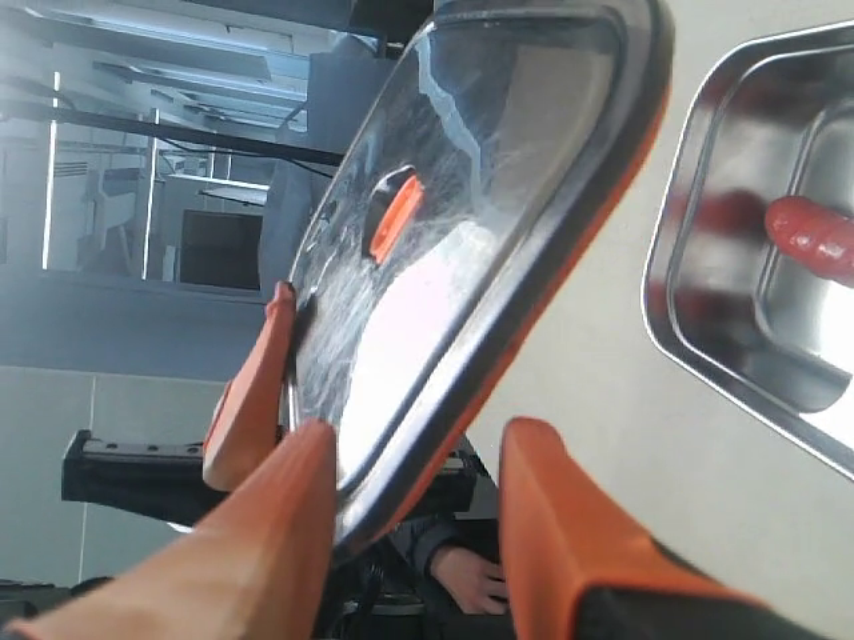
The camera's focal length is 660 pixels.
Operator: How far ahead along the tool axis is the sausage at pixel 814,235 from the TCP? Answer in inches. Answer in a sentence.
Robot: Ignoring sideways offset, the sausage at pixel 814,235 is ahead of the fingertips along the gripper's pointing direction by 7.1in.
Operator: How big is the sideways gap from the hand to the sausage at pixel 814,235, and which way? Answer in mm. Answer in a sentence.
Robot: The lateral shift required before the jaws line up with the sausage at pixel 814,235 is 174mm to the right.
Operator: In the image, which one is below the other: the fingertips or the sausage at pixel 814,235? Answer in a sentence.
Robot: In the image, the fingertips are below the sausage at pixel 814,235.
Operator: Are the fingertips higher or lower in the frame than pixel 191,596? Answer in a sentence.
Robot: In the frame, the fingertips appear higher than pixel 191,596.
